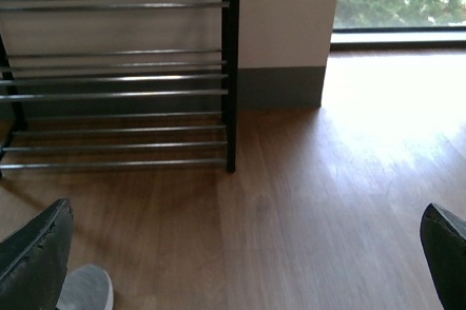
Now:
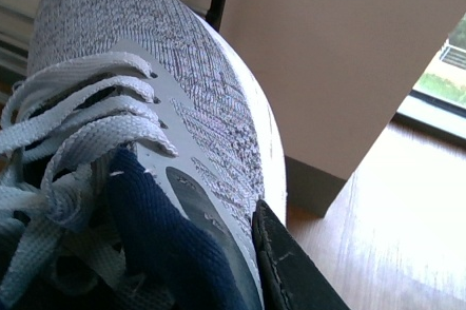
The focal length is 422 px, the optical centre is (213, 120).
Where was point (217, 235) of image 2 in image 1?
on the gripper
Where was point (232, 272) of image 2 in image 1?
on the gripper
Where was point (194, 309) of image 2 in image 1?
on the gripper
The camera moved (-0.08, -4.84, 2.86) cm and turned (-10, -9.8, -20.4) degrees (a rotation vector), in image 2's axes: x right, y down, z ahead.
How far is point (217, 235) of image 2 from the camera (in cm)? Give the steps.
Same point in image 1: it moves with the camera, so can't triangulate
Estimated depth: about 7.6 cm
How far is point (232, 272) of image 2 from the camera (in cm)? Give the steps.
Same point in image 1: it moves with the camera, so can't triangulate
Estimated depth: about 6.9 cm
